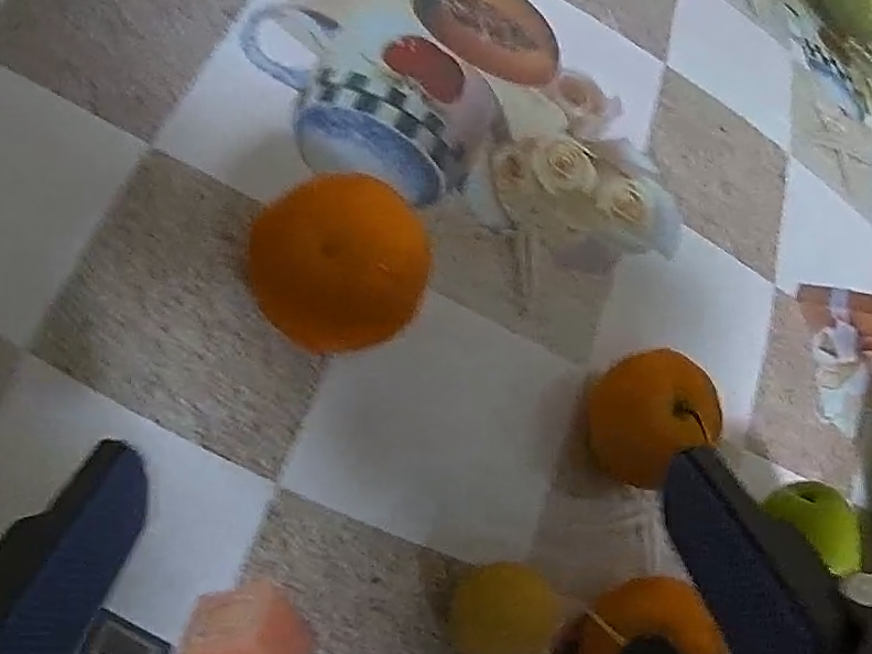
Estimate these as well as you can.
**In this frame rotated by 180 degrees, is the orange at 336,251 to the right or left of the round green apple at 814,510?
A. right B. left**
A. right

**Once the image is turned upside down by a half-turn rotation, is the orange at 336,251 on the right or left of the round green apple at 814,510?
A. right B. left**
A. right

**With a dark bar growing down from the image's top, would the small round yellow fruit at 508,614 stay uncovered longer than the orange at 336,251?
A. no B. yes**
B. yes

